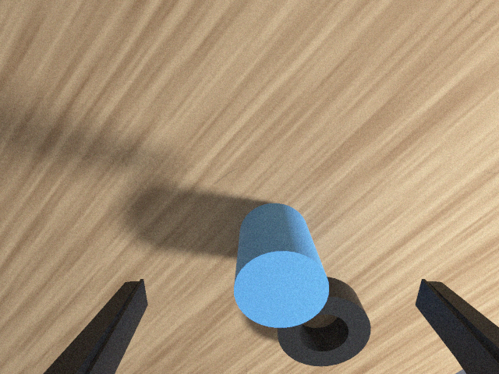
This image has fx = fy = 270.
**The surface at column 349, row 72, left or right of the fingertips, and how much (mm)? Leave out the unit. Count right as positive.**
+41

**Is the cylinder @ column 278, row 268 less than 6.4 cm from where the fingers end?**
yes

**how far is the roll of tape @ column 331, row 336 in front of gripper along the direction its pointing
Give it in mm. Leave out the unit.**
69

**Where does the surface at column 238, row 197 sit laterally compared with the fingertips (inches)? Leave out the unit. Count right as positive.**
-0.7

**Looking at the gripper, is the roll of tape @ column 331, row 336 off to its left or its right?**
right

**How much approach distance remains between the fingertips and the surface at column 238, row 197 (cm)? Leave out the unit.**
7.9

